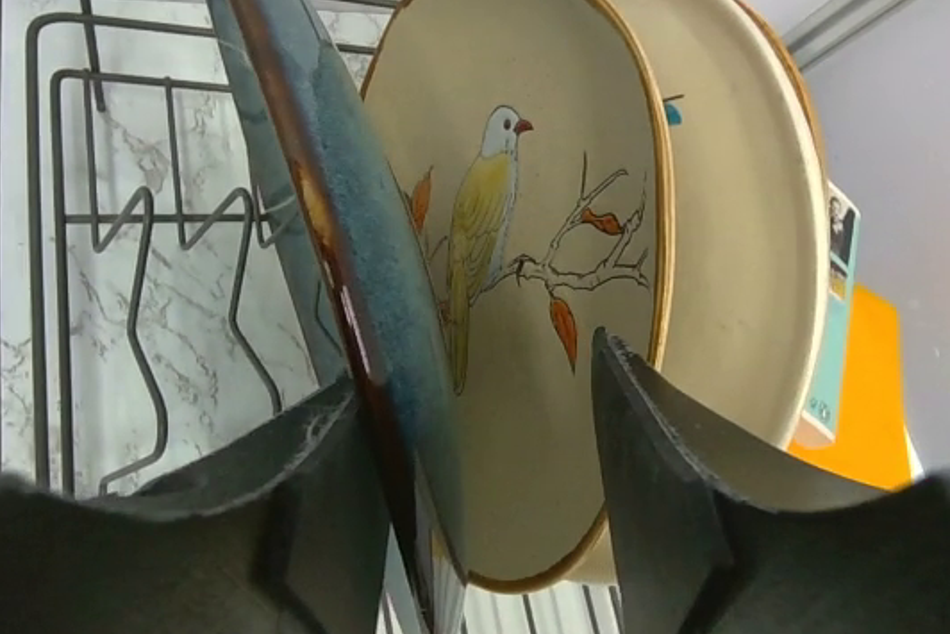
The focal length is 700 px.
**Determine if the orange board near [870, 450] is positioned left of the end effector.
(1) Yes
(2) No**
(2) No

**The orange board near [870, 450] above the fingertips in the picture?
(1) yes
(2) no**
(2) no

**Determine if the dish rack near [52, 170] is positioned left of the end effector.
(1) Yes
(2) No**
(1) Yes

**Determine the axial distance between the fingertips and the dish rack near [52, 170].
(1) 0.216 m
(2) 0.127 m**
(2) 0.127 m

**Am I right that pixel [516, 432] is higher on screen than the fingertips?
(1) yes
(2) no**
(2) no

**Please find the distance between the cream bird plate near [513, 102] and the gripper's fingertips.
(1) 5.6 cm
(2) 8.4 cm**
(2) 8.4 cm

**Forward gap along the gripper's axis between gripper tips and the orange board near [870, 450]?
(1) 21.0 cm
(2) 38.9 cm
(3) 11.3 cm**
(3) 11.3 cm

